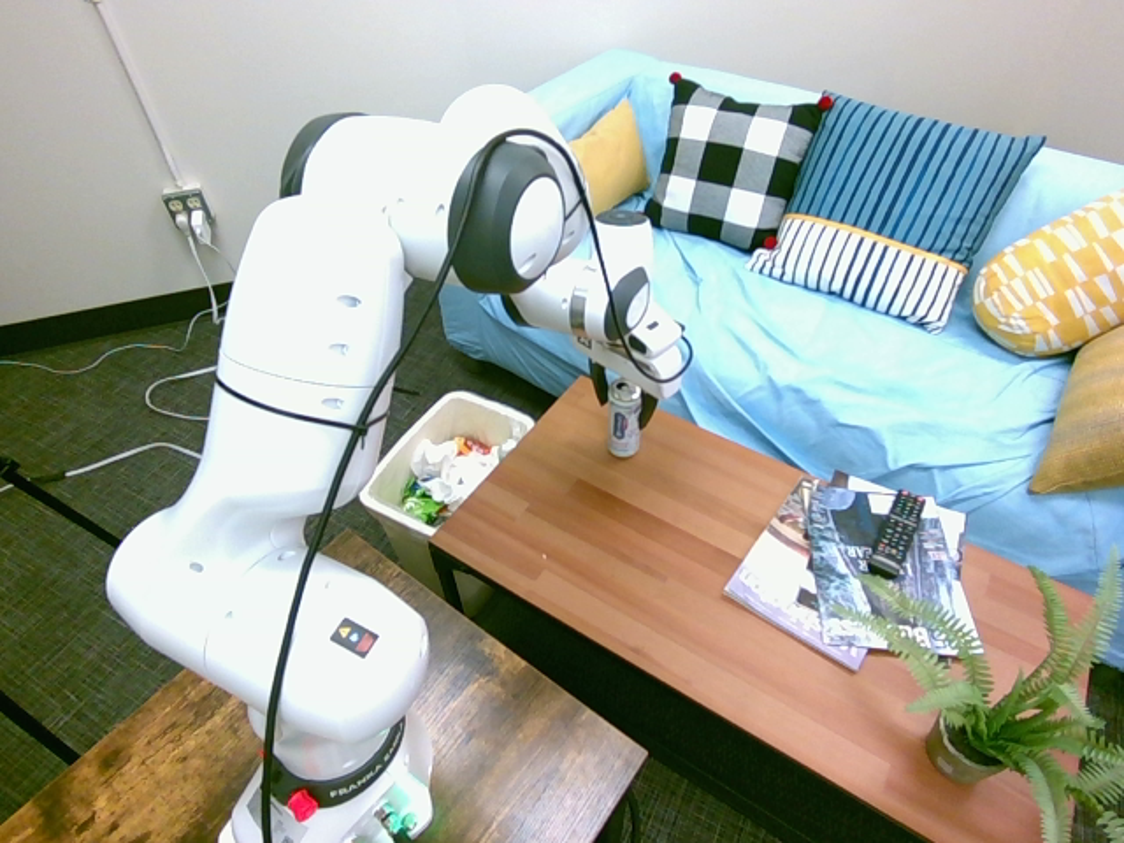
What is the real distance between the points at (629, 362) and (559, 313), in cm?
18.6
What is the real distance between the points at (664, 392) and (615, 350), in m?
0.10
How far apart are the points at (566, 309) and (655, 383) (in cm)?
20.1
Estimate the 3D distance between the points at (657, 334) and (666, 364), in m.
0.04
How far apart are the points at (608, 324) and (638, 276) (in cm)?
7.2
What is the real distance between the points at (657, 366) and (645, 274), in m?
0.14
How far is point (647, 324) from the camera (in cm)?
95.7
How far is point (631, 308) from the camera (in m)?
0.85
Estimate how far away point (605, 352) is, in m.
1.05
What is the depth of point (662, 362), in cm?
95.7
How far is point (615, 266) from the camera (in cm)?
84.9
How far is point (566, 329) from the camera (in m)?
0.88
